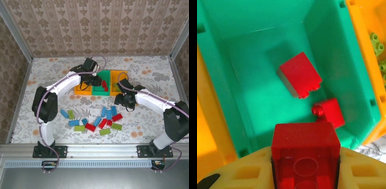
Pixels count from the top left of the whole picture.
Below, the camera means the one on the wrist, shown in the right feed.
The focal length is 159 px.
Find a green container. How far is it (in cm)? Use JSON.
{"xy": [252, 93], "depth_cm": 18.3}
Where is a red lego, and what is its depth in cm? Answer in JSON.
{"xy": [305, 140], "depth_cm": 7.1}
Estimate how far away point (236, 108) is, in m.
0.108
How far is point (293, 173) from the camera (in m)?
0.071
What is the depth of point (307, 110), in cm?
20.1
